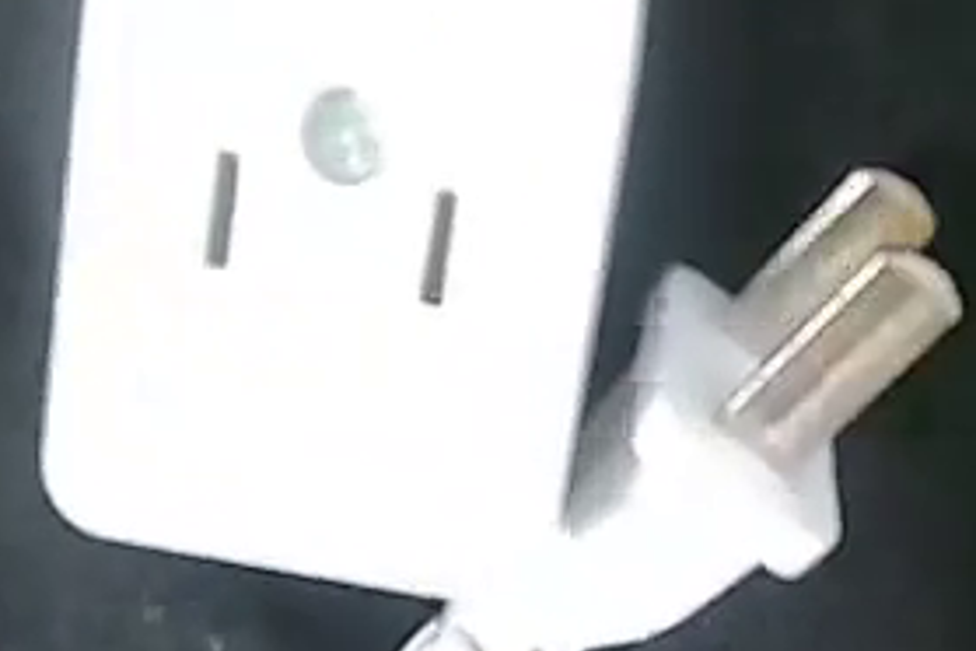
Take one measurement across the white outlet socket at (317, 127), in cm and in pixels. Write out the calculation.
Real size: about 2.9 cm
Edges: (79, 100), (617, 162)
Size in pixels = sqrt((617 - 79)^2 + (162 - 100)^2) = 542 px
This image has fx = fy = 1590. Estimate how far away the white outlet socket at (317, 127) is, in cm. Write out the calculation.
Distance from the camera = focal length * real size / size in pixels = 1590 * 2.9 / 542 = 8.5 cm
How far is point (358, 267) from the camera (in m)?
0.087
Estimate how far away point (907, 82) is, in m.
0.104
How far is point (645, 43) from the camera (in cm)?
10.3
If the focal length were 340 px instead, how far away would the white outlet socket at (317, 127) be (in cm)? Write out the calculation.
Distance from the camera = focal length * real size / size in pixels = 340 * 2.9 / 542 = 1.8 cm
